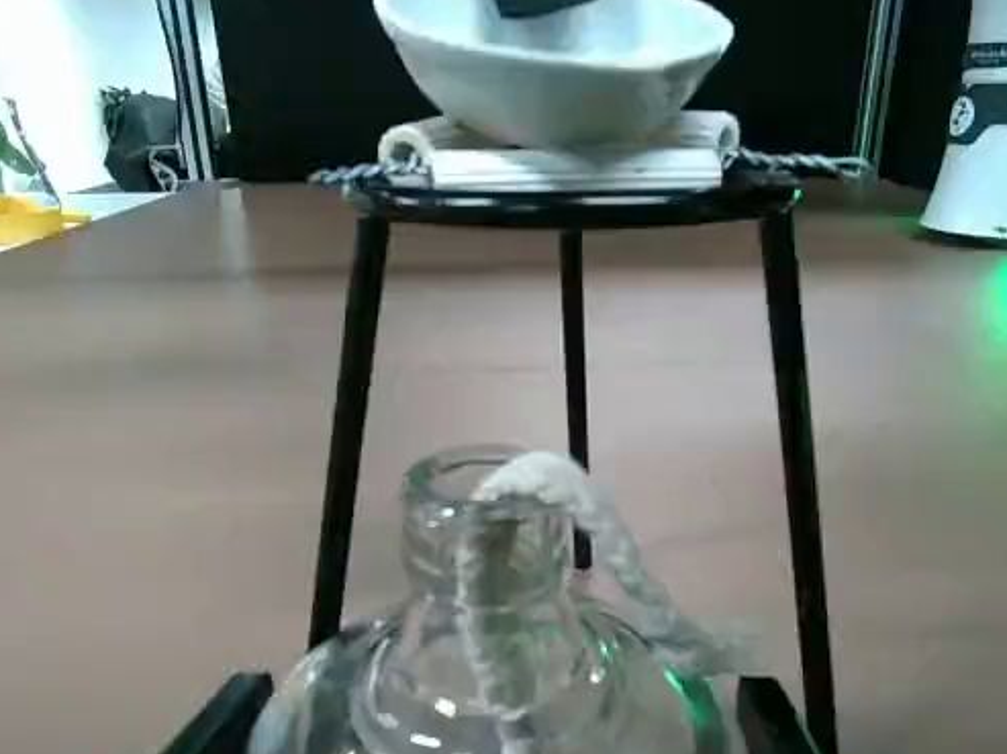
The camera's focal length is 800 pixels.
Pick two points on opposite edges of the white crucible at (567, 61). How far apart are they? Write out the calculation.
Physical size ~ 5.4 cm
Edges: (397, 51), (709, 71)
Apparent size = sqrt((709 - 397)**2 + (71 - 51)**2) = 313 px
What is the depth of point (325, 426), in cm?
36.3
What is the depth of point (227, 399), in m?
0.40
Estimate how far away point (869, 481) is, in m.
0.31
